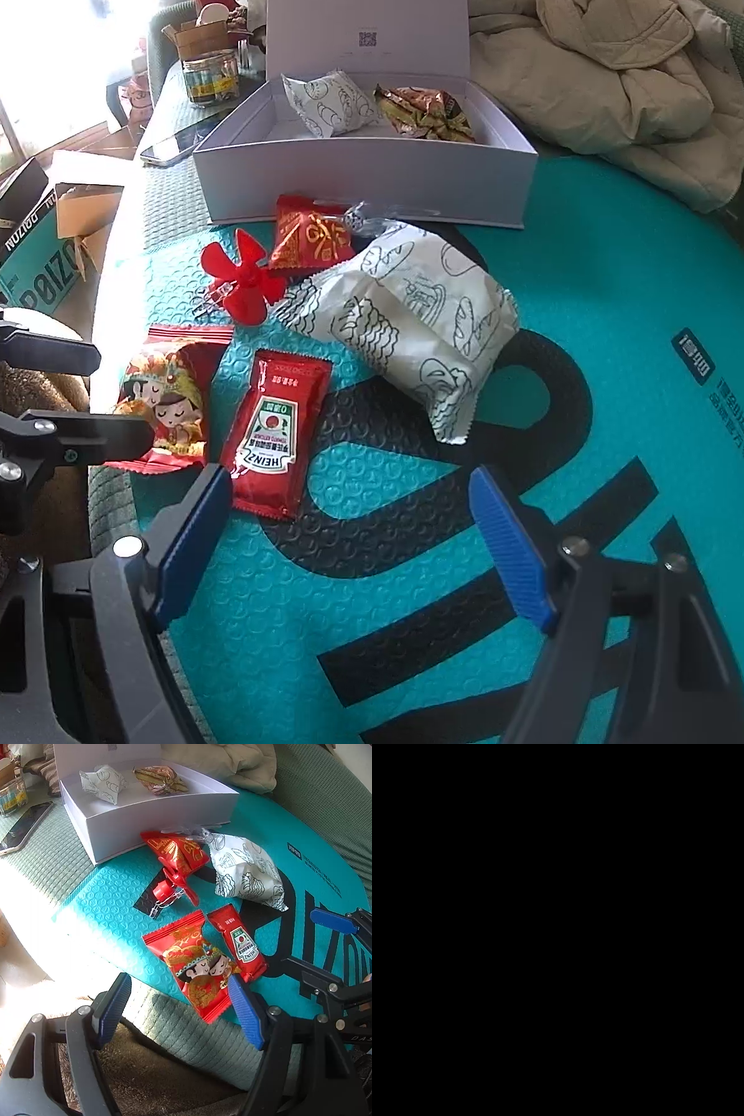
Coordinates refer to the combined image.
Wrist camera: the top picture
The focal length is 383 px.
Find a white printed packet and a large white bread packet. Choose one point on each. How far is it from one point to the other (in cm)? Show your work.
White printed packet: pixel (330, 99), depth ≈ 29.0 cm
Large white bread packet: pixel (415, 314), depth ≈ 15.1 cm
Difference across the image ≈ 22.9 cm
Depth difference = 29.0 − 15.1 = 13.9 cm
Straight-line distance = √(difference across the image² + depth difference²) = √(22.9² + 13.9²) = 26.8 cm
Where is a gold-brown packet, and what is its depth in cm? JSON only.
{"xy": [424, 114], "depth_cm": 26.5}
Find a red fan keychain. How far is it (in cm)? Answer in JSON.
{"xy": [241, 276], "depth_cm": 18.4}
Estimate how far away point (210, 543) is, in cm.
8.9
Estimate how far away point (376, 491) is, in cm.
15.2
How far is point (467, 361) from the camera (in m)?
0.147
